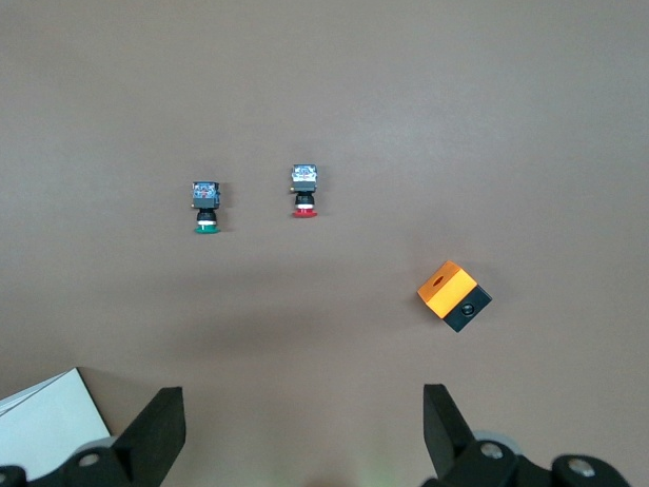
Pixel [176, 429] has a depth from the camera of 14.2 cm.
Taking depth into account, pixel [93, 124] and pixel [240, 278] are 33.5 cm apart.
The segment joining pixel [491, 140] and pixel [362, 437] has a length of 53.1 cm.
